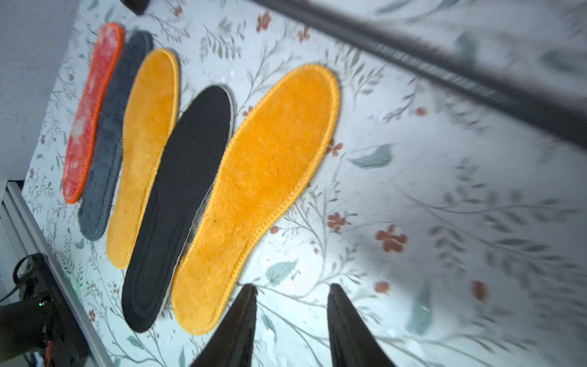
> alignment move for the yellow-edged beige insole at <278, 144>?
0.5 inches to the left / 1.5 inches up.
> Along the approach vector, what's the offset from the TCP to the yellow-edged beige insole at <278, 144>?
3.9 inches.
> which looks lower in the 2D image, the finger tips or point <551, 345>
Point <551, 345>.
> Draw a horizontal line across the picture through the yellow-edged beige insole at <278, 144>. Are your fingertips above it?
No.
